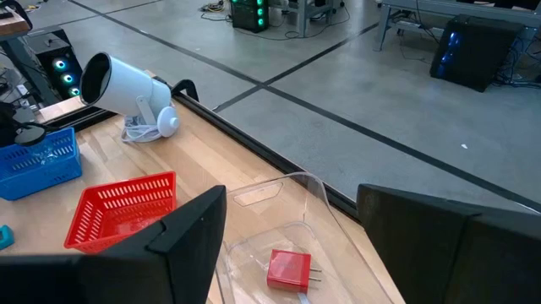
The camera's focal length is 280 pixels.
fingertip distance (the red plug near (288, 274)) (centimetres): 29.8
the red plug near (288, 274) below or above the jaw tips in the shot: below
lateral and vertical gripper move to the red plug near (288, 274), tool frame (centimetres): right by 1.5, then down by 22.9
